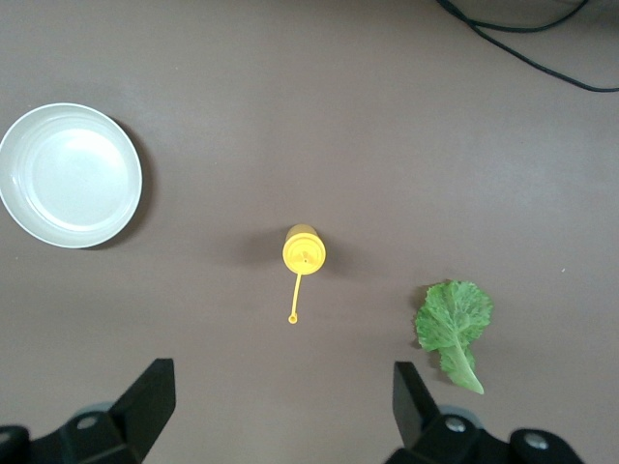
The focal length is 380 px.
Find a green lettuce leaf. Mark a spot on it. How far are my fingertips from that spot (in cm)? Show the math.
Where the fingertips would meet: at (287, 369), depth ≈ 16.4 cm
Green lettuce leaf: at (453, 324), depth ≈ 55.7 cm
Forward = object depth - fingertip depth = 55.7 - 16.4 = 39.3 cm
Right of the fingertips ≈ 22.1 cm
Down from the fingertips ≈ 7.6 cm
Distance = sqrt(forward^2 + right^2 + down^2) = sqrt(39.3^2 + 22.1^2 + 7.6^2) = 45.7 cm
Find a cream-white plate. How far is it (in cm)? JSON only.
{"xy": [69, 175], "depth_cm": 53.4}
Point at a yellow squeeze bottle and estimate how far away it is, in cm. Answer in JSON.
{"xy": [304, 247], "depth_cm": 40.8}
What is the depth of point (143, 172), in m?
0.542
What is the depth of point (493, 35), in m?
0.533
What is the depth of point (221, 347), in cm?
57.5
